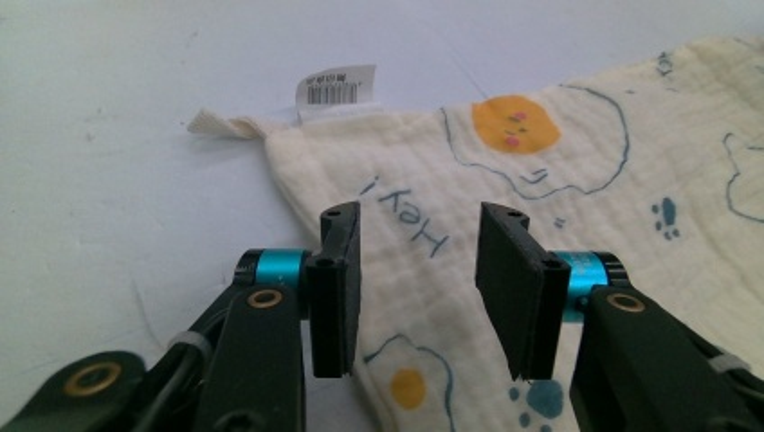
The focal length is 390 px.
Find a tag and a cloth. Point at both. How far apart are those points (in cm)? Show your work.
Tag: at (336, 92), depth: about 15.7 cm
Cloth: at (618, 153), depth: about 16.4 cm
Gap in the image plane: about 12.1 cm
Depth gap = 16.4 - 15.7 = 0.7 cm
Distance = sqrt(gap in the image plane^2 + depth gap^2) = sqrt(12.1^2 + 0.7^2) = 12.1 cm
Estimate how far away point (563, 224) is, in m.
0.135
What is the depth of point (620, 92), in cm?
18.7
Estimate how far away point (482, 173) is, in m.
0.141
